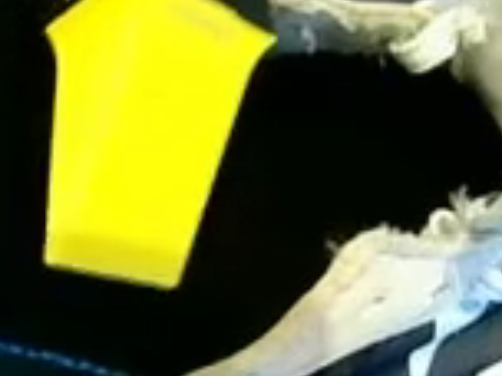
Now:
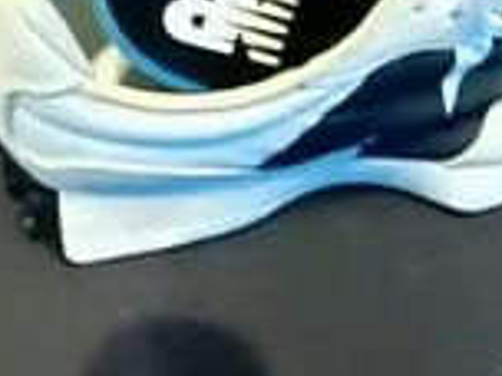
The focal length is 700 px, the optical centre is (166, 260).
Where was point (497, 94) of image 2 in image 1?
[490, 356]
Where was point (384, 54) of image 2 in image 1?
[307, 360]
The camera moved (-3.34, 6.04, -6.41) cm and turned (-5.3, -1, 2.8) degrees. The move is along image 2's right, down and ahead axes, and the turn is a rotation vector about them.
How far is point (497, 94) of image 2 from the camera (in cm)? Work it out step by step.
Match in image 1: (490, 356)
Lens distortion: too large to triangulate
Estimated depth ≈ 21.3 cm
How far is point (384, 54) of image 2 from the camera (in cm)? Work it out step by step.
Match in image 1: (307, 360)
Lens distortion: too large to triangulate
Estimated depth ≈ 17.6 cm
